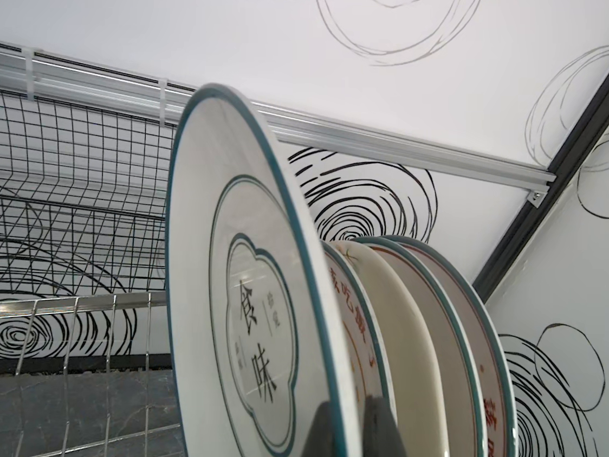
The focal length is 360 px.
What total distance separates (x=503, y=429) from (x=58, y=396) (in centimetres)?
59.8

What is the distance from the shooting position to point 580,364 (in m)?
0.519

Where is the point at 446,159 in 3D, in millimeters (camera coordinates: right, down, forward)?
(210, -96, 508)

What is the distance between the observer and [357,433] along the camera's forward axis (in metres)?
0.072

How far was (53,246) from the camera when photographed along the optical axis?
528 millimetres

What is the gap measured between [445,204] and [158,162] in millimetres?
430

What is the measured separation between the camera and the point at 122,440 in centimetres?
53.4

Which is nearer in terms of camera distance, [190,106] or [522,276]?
[190,106]

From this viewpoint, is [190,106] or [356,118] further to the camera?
[356,118]

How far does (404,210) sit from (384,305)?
416mm

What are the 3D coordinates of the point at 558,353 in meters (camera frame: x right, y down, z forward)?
(0.418, 0.192, 0.554)

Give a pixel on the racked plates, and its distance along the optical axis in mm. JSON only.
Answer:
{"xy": [433, 365], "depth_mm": 161}

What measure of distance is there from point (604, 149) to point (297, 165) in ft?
1.559

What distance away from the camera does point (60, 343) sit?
61.8cm

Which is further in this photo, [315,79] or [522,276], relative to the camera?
[522,276]

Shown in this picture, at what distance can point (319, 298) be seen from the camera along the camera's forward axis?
7.6 cm

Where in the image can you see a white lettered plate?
(247, 281)

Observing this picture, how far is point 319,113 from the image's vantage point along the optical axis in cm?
45.5

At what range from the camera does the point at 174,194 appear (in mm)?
192
